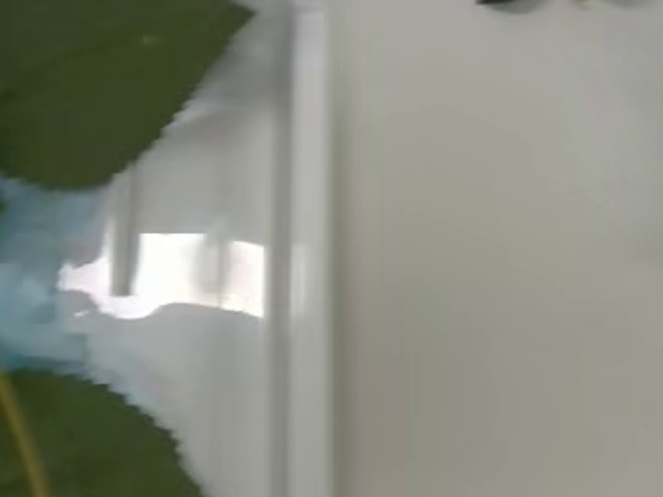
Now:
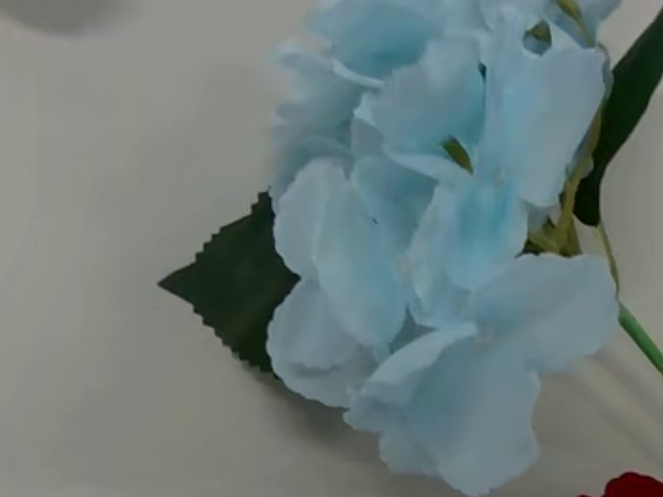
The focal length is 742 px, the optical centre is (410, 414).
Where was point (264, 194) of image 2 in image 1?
out of view
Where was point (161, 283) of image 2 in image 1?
out of view
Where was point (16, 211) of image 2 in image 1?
[619, 111]
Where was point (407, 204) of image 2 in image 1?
out of view
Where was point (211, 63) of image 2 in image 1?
out of view
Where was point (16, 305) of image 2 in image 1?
[627, 165]
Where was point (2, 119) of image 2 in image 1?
[604, 56]
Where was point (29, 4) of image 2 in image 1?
out of view
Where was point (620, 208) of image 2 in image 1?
out of view
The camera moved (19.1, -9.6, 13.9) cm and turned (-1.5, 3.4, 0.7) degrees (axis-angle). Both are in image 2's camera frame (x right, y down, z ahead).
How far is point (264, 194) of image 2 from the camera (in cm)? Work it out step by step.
Same point in image 1: out of view, so can't triangulate
Estimated depth: about 23.4 cm
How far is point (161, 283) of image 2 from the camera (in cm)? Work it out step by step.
Same point in image 1: out of view, so can't triangulate
Estimated depth: about 22.0 cm
